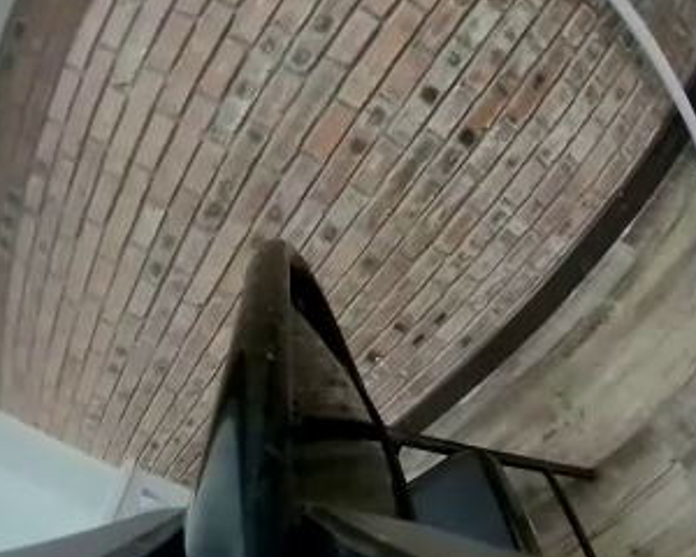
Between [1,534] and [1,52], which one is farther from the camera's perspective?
[1,534]

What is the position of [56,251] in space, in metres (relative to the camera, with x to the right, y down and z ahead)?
(-0.682, -0.090, 0.657)

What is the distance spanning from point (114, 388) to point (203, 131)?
763 millimetres

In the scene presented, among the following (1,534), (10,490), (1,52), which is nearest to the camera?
(1,52)

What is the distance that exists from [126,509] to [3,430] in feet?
2.334

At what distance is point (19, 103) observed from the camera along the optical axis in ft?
1.696

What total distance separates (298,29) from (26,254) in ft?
2.634

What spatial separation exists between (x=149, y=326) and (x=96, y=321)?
6.04 inches

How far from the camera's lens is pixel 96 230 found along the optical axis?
26.03 inches

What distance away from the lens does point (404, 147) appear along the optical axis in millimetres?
706

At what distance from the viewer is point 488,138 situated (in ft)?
2.364

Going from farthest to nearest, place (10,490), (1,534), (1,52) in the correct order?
(10,490), (1,534), (1,52)

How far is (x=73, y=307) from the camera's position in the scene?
2.356ft

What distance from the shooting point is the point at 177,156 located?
638 mm

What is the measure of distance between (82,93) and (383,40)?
1.946 feet

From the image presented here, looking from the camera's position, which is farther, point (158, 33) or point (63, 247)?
point (63, 247)

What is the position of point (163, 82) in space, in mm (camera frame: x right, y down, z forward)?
(-329, -392, 580)

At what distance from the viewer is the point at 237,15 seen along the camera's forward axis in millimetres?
561

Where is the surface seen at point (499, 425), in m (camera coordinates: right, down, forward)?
(0.395, 0.352, 0.836)

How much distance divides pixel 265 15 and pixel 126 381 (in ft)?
3.147

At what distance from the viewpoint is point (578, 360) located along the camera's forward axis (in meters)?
0.767

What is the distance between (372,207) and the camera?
0.745m
